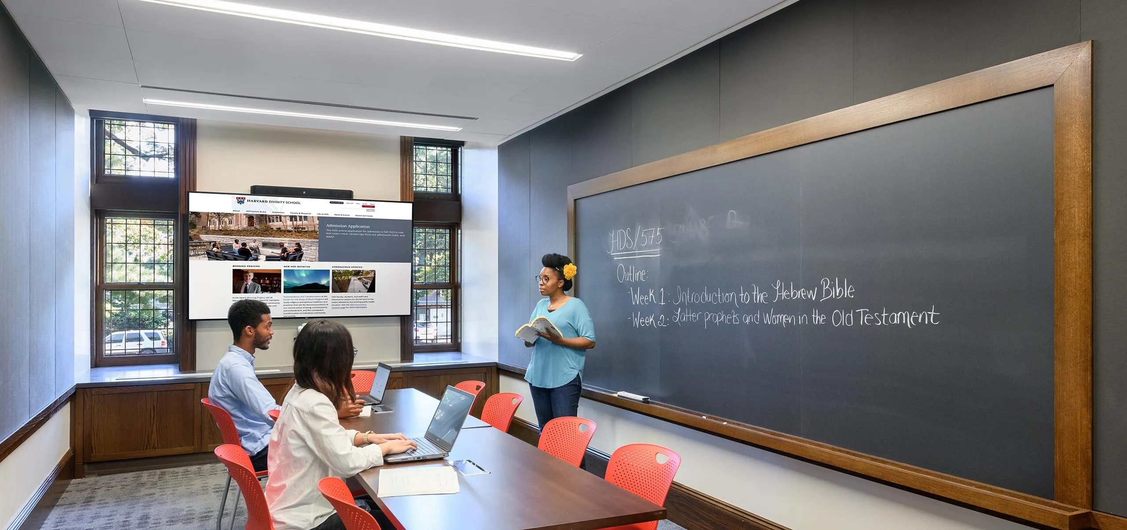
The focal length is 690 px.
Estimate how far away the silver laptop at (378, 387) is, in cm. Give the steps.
Edges: (388, 365), (369, 406)
Physical span ≈ 28.8 cm
Apparent span = √((388 − 369)² + (406 − 365)²) = 45 px
Distance = focal length × physical span ÷ apparent span = 690 × 28.8 ÷ 45 = 441.6 cm
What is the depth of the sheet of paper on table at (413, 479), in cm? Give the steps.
Edges: (378, 483), (458, 479)
Physical span ≈ 28.8 cm
Apparent span = √((458 − 378)² + (483 − 479)²) = 80 px
Distance = focal length × physical span ÷ apparent span = 690 × 28.8 ÷ 80 = 248.4 cm
